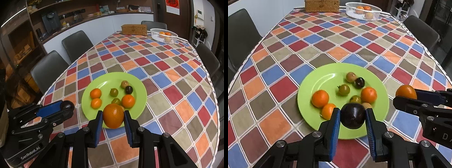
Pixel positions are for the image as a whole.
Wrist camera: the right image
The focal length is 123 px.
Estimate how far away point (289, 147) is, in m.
0.065
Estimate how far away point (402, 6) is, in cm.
166.7
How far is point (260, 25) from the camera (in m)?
0.962
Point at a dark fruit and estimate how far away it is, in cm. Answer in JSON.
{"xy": [353, 116], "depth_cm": 11.0}
